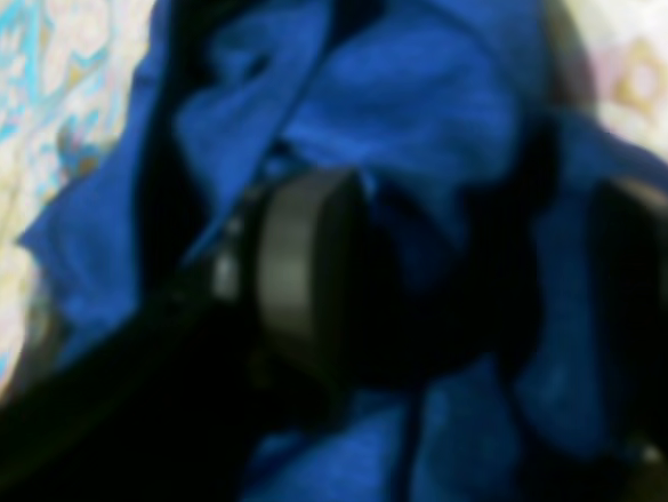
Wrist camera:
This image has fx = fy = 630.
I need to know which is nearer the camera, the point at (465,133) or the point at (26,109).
the point at (465,133)
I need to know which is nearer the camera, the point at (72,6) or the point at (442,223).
the point at (442,223)
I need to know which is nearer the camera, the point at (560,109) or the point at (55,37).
the point at (560,109)
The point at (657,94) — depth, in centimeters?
11.7 centimeters
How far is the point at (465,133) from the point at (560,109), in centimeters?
2.3 centimeters
